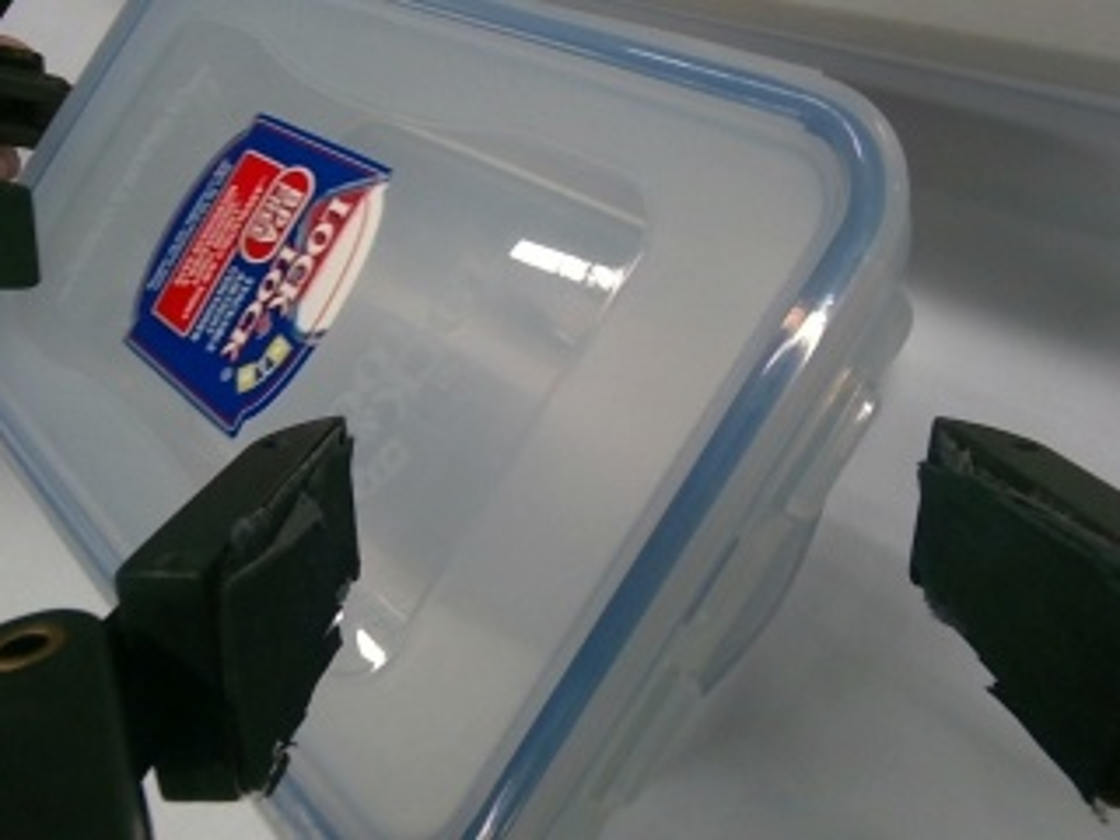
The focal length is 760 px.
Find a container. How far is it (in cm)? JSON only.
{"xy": [495, 229], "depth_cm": 11.4}
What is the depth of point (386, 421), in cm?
11.3
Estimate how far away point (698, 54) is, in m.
0.11
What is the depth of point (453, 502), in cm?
10.5
